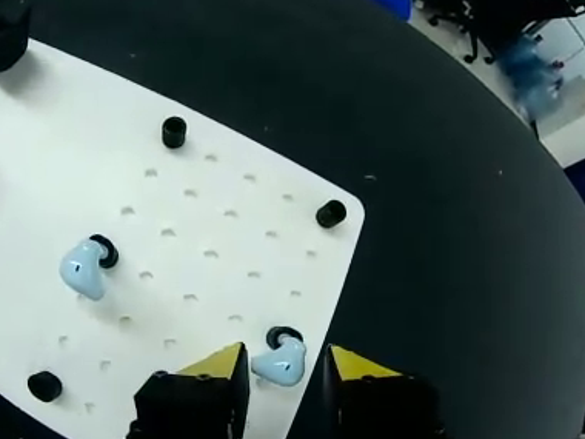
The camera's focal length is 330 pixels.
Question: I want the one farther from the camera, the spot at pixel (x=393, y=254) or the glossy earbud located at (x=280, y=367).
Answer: The spot at pixel (x=393, y=254)

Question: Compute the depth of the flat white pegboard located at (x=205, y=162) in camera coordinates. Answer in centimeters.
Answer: Around 14.2 centimeters

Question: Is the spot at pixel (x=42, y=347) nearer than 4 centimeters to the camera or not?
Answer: Nope

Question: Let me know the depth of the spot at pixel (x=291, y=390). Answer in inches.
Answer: Around 5.0 inches

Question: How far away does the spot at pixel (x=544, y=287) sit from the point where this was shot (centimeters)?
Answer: Around 23.2 centimeters

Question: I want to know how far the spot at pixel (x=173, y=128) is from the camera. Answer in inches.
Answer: Around 5.2 inches

